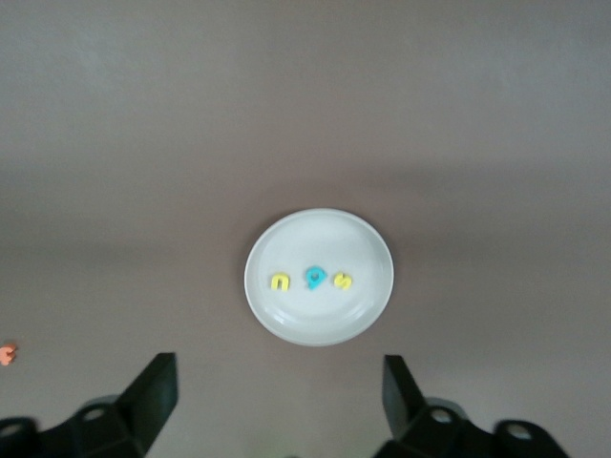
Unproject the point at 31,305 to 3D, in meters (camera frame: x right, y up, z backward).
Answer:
(-0.381, -0.104, -0.504)

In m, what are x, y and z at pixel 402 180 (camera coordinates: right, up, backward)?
(0.122, 0.064, -0.475)

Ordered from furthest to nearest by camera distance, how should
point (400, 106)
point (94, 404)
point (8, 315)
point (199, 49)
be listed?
point (8, 315), point (400, 106), point (199, 49), point (94, 404)

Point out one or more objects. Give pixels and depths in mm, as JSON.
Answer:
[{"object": "beige plate", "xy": [287, 320], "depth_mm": 522}]

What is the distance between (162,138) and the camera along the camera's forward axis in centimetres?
44.4

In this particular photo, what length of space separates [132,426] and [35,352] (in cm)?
54.6

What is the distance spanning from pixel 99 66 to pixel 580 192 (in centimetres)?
62.3

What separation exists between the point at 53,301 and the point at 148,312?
0.13 meters

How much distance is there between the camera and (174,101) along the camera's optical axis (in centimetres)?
43.2

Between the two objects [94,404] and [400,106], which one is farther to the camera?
[400,106]

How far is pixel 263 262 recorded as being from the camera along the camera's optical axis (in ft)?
1.61

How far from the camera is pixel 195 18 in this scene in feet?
1.33

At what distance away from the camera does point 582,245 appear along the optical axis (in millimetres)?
515

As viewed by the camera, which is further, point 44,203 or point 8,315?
point 8,315

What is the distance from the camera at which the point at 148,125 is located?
1.438 ft

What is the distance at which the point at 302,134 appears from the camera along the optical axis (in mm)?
451

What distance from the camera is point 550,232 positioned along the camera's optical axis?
1.663ft

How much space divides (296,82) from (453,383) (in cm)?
50.4
